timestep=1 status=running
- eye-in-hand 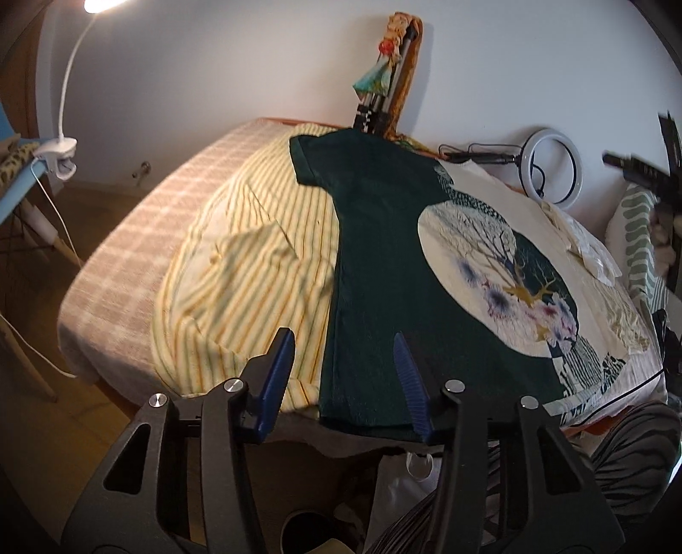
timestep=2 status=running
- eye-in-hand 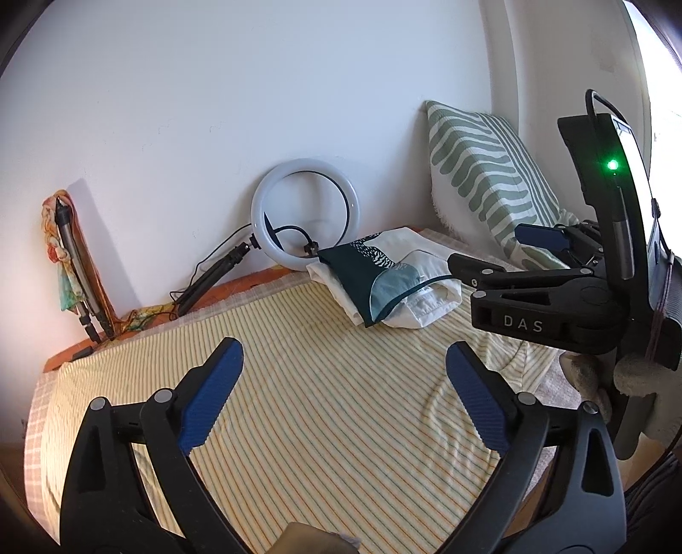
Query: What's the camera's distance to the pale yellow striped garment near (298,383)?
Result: 32.8 centimetres.
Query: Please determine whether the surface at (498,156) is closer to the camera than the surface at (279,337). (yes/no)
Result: No.
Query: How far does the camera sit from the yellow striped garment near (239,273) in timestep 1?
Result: 20.3 centimetres.
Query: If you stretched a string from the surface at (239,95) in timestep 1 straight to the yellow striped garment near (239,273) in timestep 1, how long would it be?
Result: 59.9 centimetres.
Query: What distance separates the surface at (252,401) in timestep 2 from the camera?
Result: 30.2 centimetres.
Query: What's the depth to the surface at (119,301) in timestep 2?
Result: 42.9 centimetres.
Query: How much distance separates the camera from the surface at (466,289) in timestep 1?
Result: 24.2 centimetres.
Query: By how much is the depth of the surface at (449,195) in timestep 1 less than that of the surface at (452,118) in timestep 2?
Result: 24.4 centimetres.
